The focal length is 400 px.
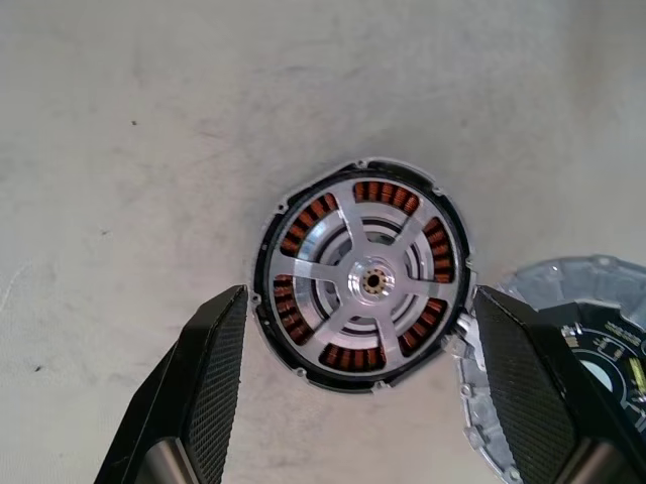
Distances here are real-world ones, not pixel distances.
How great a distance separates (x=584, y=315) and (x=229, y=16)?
16.4 cm

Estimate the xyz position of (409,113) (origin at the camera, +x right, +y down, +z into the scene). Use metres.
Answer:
(0.042, -0.059, 0.183)

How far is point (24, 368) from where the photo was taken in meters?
0.147

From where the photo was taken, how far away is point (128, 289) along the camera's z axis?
155 mm

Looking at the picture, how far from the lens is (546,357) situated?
72 millimetres

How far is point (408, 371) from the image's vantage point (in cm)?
15.3

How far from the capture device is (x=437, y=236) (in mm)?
154

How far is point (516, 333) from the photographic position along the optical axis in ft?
0.266

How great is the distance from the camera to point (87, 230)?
150 mm

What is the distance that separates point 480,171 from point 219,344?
0.161 metres

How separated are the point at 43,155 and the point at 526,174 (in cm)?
21.4

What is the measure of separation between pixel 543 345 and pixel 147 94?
15.2cm

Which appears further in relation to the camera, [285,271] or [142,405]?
[285,271]

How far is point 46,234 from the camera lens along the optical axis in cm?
14.7

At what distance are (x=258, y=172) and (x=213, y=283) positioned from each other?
1.92 inches

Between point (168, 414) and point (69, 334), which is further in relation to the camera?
point (69, 334)

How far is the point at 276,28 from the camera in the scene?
16.3cm

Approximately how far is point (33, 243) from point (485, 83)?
208mm

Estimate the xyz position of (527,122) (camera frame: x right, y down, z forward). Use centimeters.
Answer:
(10.7, -6.1, 20.2)

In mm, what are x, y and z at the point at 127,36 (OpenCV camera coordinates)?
(-71, -77, 147)
